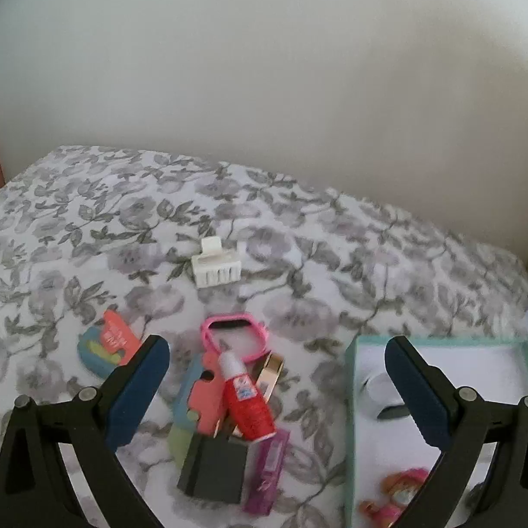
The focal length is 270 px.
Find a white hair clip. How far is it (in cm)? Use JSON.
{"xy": [216, 264], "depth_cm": 27.2}
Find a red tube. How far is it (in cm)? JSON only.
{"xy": [244, 403], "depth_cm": 17.2}
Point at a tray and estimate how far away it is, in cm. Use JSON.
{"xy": [352, 399], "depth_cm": 19.3}
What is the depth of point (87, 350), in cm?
19.4
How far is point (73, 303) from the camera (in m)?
0.241
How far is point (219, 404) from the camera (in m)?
0.185
